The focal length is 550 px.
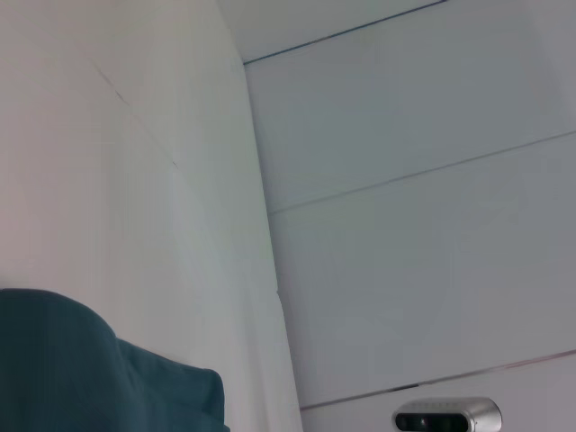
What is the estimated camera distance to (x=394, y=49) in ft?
3.871

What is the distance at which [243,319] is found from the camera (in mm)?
719

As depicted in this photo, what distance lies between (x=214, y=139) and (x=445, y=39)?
607mm

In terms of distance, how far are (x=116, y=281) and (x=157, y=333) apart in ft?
0.223

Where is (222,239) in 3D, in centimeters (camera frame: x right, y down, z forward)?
(-7.8, 2.6, 72.0)

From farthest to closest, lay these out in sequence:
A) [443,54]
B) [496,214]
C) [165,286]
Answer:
[443,54], [496,214], [165,286]

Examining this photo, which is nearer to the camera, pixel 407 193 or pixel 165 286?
pixel 165 286

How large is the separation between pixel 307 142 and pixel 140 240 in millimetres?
736

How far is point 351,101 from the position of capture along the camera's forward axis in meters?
1.164

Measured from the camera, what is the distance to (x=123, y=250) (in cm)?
42.7

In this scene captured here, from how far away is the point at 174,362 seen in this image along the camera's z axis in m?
0.452

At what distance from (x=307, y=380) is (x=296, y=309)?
0.129 m

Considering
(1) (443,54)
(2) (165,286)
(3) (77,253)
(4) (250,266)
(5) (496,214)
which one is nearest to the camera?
(3) (77,253)

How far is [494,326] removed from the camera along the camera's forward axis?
0.914 meters

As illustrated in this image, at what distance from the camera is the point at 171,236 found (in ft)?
1.766

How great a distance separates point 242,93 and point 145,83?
59.6 cm

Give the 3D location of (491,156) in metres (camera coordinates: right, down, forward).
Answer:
(0.392, -0.119, 1.032)

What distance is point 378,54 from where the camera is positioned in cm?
118.6

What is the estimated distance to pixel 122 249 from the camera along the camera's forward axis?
0.427m

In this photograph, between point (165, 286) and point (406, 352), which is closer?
point (165, 286)

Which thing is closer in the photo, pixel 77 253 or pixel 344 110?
pixel 77 253

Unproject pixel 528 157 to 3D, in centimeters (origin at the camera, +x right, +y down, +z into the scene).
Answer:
(45.0, -11.5, 101.1)

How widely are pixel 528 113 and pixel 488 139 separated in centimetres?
8.8
